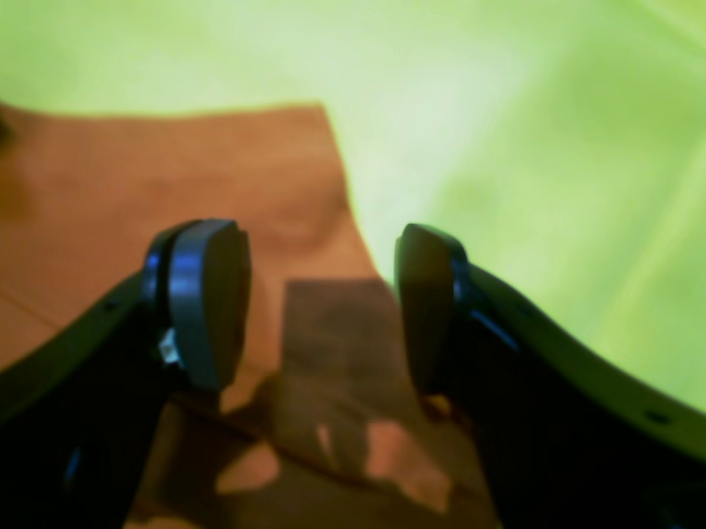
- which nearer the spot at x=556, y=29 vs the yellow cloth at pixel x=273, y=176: The yellow cloth at pixel x=273, y=176.
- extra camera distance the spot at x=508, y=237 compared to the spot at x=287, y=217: 0.8 in.
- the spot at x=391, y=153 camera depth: 5.5 in.
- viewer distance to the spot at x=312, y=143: 5.3 in.
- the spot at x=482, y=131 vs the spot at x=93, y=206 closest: The spot at x=93, y=206.
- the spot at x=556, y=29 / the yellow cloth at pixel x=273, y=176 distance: 4.6 in.
